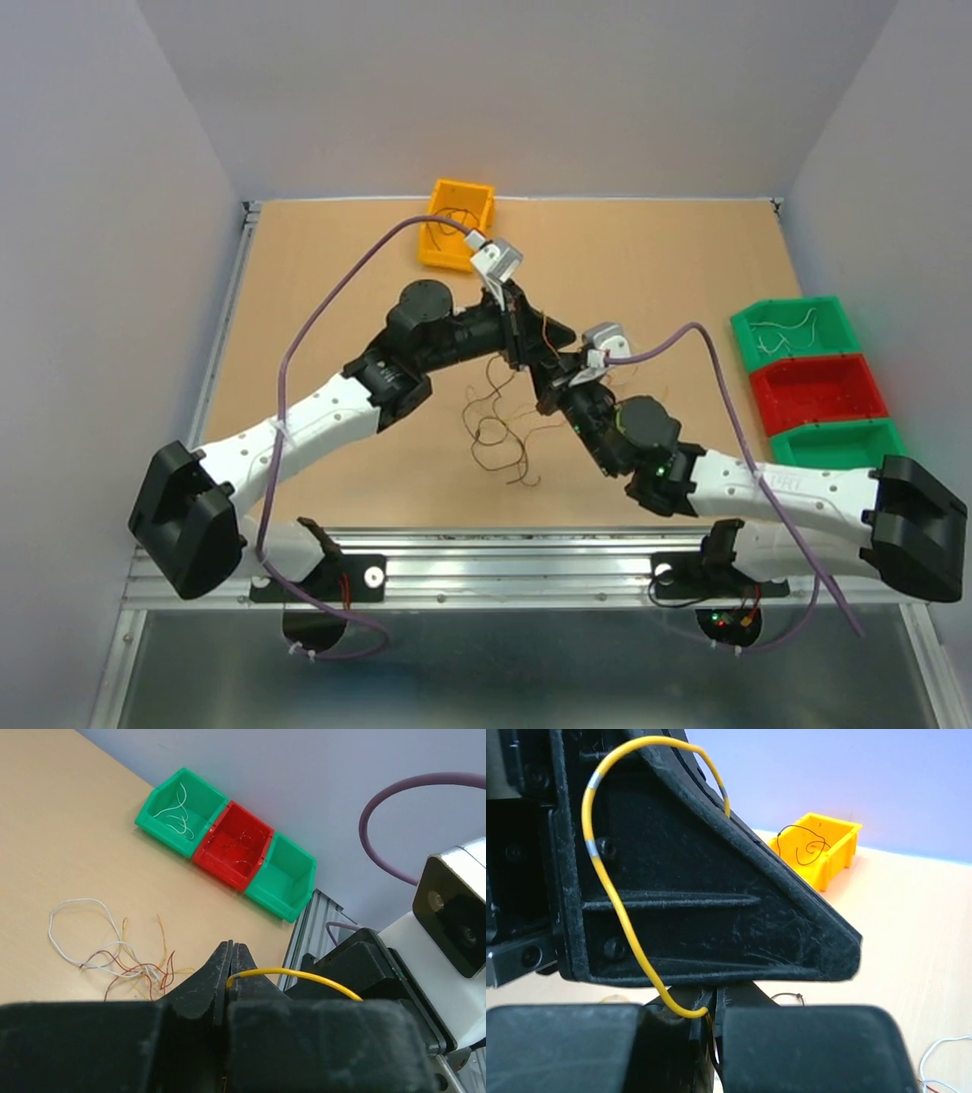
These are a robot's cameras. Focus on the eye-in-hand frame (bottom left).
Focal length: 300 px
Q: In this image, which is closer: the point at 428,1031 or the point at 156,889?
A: point at 428,1031
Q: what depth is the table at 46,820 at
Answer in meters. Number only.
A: 0.477
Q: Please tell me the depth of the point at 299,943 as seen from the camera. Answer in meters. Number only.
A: 0.631
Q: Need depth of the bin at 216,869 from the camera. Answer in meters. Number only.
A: 0.572
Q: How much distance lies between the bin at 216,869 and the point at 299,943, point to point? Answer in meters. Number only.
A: 0.233
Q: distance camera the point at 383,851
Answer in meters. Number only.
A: 0.651
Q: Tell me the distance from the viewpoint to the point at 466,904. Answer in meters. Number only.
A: 0.112
